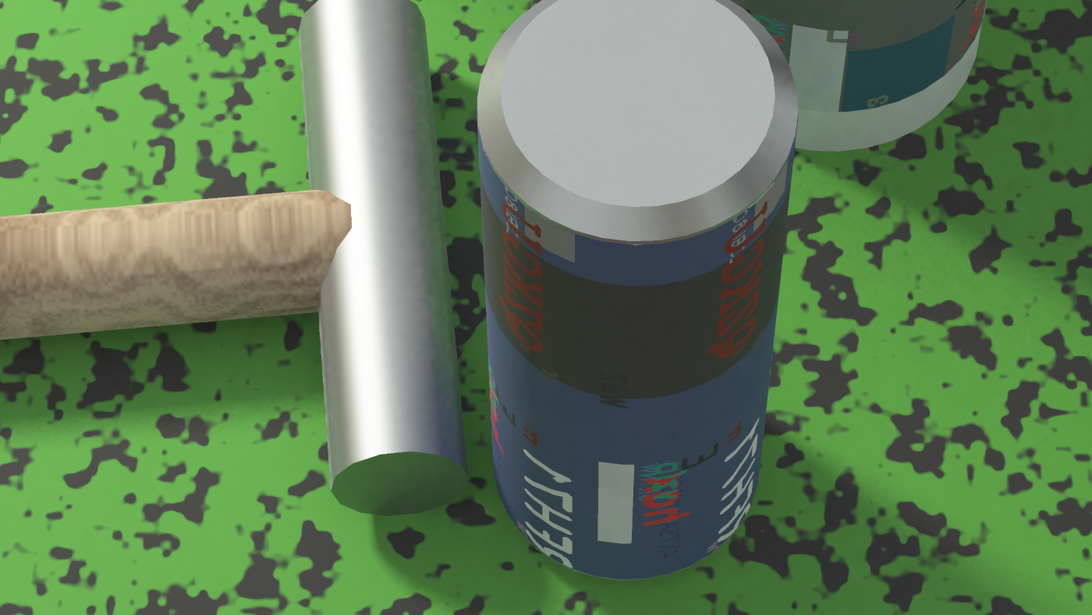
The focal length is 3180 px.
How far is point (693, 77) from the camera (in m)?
0.522
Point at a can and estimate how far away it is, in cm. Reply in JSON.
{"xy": [632, 273], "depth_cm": 51.9}
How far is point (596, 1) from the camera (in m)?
0.530
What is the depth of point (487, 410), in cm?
64.3
